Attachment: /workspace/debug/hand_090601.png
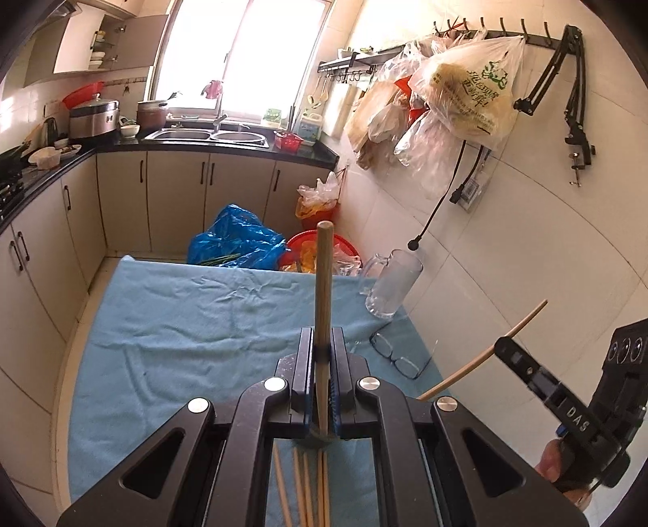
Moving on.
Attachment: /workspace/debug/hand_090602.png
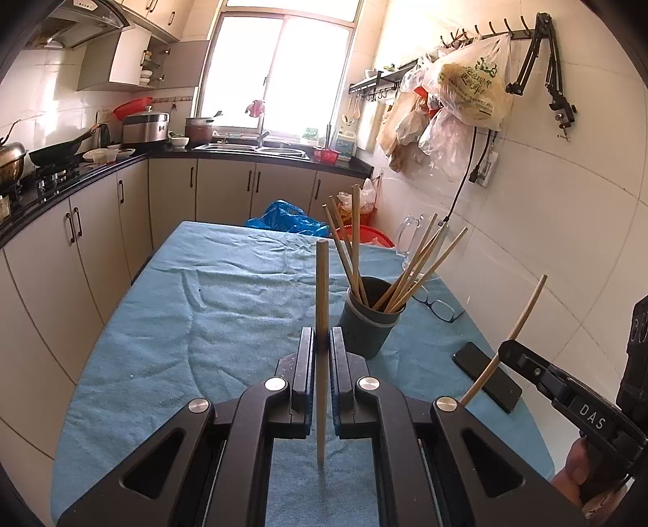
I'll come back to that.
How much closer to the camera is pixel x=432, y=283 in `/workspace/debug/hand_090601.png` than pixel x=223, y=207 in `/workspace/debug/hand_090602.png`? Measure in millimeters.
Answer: 741 mm
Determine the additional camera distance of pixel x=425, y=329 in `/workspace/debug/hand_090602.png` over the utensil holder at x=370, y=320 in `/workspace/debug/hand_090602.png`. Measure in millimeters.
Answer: 138 mm
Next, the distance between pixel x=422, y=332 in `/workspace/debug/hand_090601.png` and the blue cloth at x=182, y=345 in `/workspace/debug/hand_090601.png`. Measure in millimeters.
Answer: 654 mm
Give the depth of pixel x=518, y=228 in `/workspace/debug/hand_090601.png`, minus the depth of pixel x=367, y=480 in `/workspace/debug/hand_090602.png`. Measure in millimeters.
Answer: 242 mm
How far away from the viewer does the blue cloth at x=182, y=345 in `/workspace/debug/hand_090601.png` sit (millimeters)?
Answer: 360 mm
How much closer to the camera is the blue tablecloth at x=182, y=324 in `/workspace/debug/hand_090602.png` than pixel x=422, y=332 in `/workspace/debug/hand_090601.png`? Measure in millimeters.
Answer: 394 mm
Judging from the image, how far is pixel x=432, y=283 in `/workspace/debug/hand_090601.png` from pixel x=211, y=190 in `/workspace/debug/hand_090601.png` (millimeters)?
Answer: 1188 mm
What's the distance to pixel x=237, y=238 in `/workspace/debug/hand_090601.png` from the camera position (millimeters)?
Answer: 847 mm
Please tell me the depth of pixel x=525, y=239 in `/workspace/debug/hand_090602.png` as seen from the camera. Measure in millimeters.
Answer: 475 mm
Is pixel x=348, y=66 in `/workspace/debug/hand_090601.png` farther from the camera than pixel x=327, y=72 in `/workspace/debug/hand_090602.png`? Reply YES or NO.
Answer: NO
